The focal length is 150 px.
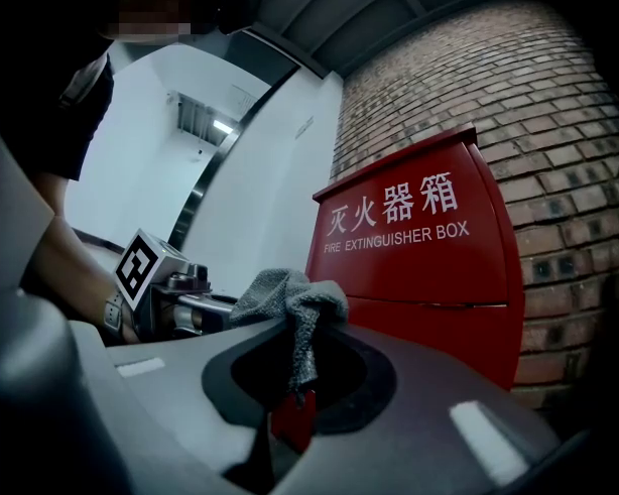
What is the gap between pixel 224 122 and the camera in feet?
7.192

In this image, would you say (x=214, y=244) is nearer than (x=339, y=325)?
No

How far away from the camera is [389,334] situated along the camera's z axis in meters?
0.161

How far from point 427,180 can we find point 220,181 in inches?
28.13

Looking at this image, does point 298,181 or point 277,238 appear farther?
point 298,181

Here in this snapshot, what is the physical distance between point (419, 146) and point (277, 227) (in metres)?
0.559

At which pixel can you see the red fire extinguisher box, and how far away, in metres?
(428, 272), 0.151 metres

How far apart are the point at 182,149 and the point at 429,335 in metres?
4.367

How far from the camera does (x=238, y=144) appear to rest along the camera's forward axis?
631 millimetres

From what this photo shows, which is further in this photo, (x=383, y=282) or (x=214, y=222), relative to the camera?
(x=214, y=222)

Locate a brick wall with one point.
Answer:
(571,122)

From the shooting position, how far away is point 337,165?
0.742 m

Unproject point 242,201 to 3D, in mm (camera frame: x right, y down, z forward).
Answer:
(-299, -206, 627)

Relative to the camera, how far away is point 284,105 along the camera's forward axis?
82.4 centimetres

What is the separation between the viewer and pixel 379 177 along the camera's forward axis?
249mm

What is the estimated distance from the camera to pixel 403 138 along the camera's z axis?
0.451m

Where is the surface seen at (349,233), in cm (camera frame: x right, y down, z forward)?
(7.1, -2.5, 26.7)

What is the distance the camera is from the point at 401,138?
456mm

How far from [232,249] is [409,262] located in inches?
23.86

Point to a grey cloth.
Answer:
(286, 291)
